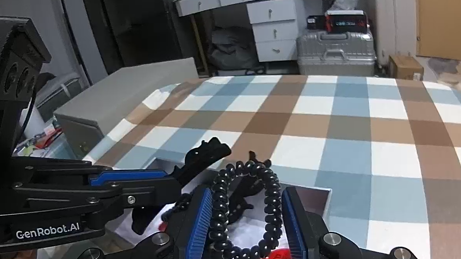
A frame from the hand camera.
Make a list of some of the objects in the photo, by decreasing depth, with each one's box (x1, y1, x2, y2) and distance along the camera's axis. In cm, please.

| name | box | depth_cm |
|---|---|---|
| silver suitcase | [297, 31, 376, 77] | 131.2 |
| cardboard box | [389, 55, 424, 80] | 109.8 |
| gray box | [55, 58, 198, 158] | 46.9 |
| black claw hair clip | [228, 151, 271, 225] | 17.3 |

